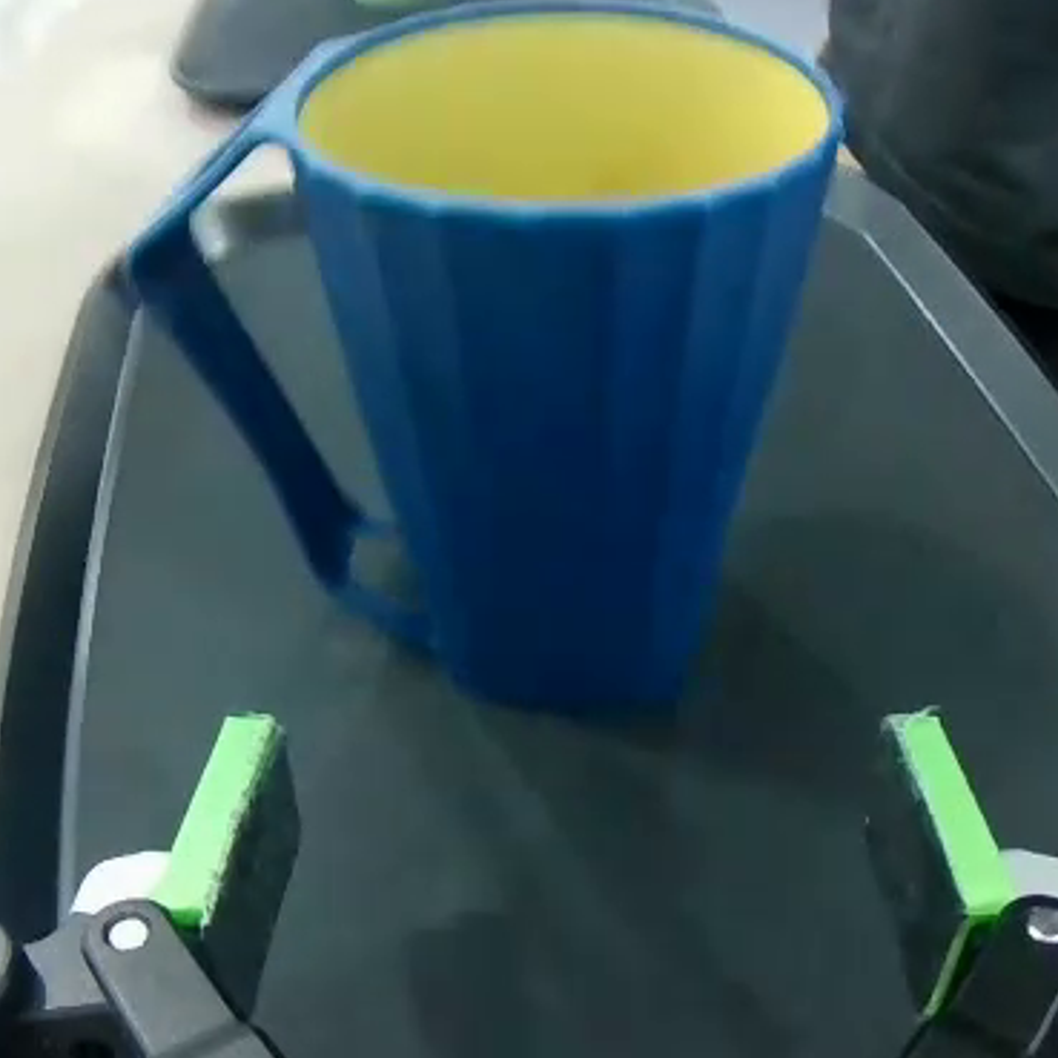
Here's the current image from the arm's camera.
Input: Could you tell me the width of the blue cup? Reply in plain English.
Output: 0.102 m wide.
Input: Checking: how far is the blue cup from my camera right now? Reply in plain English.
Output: It's roughly 0.131 m from the lens.
